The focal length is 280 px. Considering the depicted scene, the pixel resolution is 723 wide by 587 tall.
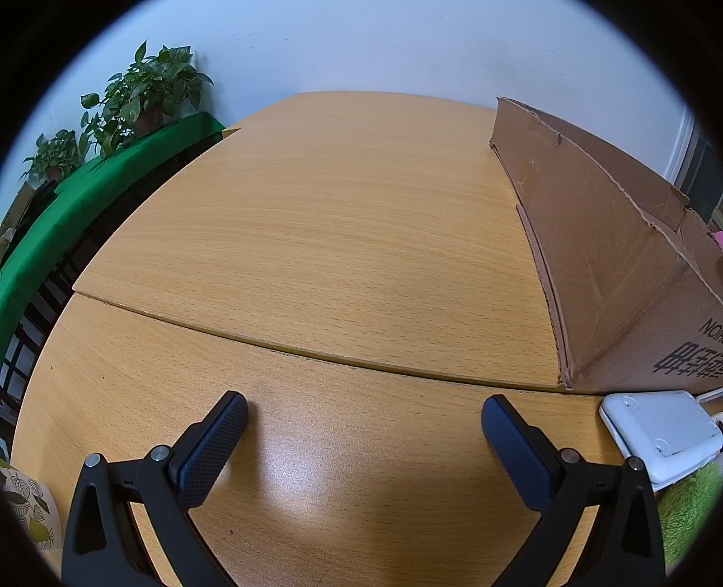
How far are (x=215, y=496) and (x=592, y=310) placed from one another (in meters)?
0.185

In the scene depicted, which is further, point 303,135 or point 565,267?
point 303,135

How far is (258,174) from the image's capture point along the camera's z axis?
232mm

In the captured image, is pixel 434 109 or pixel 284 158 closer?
pixel 284 158

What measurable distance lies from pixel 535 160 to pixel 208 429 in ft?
0.879

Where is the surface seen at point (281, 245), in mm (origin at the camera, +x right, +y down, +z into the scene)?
(-50, -40, 164)

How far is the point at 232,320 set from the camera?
131 mm

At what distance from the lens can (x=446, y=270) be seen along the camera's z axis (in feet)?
0.510

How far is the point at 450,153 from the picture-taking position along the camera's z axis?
27.1 cm

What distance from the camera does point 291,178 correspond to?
0.728 ft

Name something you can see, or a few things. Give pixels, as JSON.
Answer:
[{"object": "open cardboard box", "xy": [601, 253]}]

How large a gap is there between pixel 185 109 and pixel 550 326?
1.063 metres

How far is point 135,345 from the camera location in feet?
0.395

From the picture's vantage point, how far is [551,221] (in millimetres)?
149

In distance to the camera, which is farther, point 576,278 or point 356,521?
point 576,278

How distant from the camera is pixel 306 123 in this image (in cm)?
34.1

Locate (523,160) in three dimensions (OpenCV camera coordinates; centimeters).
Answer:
(14.7, -13.6, 19.6)

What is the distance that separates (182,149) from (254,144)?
0.608 metres
